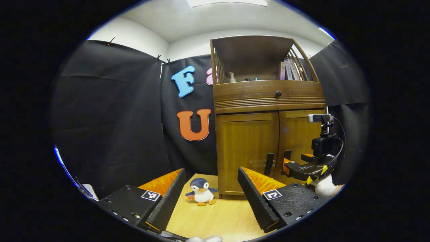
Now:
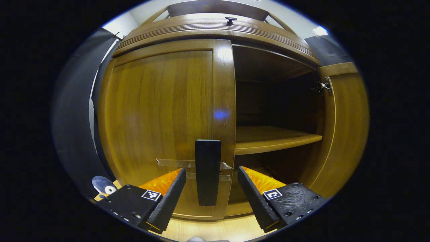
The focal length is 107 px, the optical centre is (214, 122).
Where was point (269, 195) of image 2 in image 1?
on the gripper
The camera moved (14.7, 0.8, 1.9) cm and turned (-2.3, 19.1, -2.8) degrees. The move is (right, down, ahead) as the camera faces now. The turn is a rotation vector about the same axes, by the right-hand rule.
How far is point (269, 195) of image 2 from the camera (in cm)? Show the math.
Same point in image 1: it moves with the camera, so can't triangulate
Depth ≈ 5.8 cm
